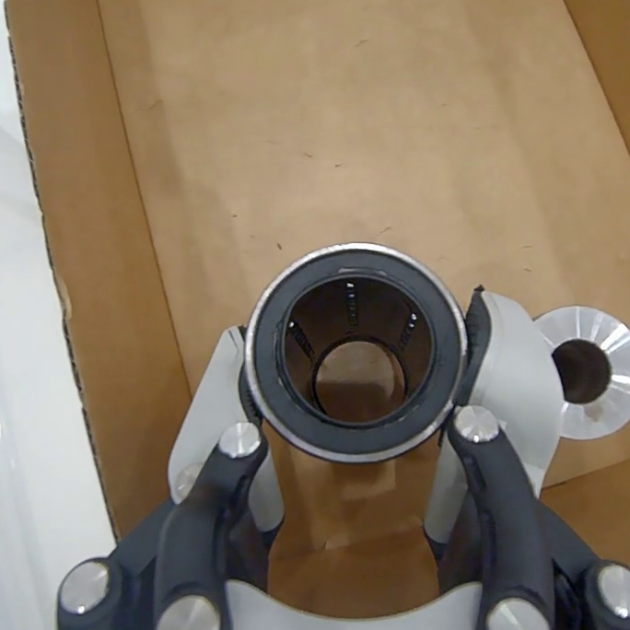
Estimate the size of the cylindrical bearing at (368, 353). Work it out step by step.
Actual size ≈ 5.2 cm
Endpoints: (246, 353), (465, 353)
Apparent size = 465 − 246 = 219 px
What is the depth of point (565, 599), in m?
0.071
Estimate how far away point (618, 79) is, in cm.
17.0
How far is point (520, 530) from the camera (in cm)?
7.0
